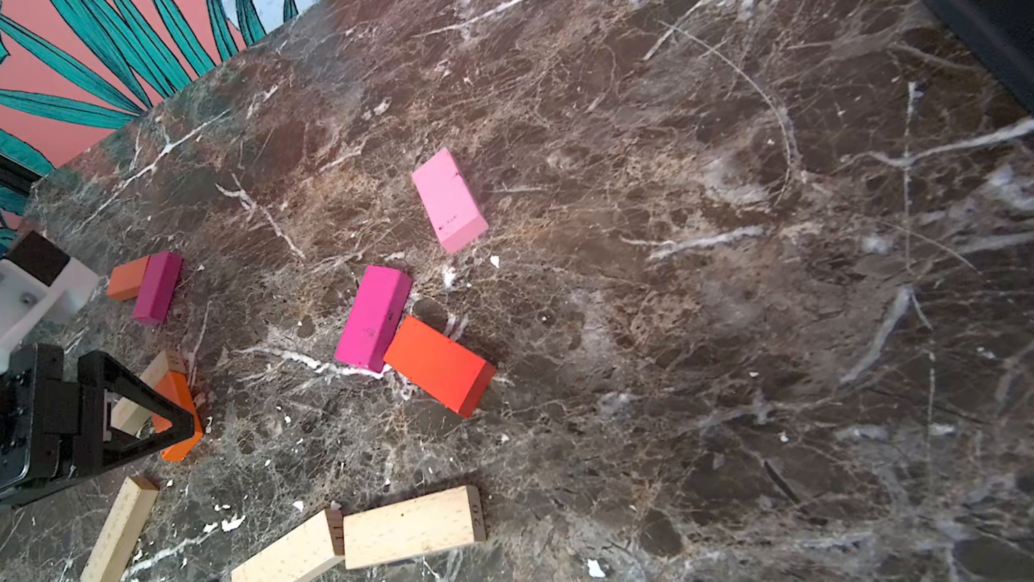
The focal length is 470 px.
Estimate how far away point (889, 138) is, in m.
0.200
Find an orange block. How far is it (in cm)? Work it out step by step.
Position in the image: (438, 366)
Endpoints: (423, 389), (454, 341)
Span in the image = √((454 − 423)² + (389 − 341)²) = 57 px
Physical span ≈ 3.0 cm
Depth = focal length × physical span / span in the image = 470 × 3.0 / 57 = 24.7 cm
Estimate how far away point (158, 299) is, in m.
0.418
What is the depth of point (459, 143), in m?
0.318
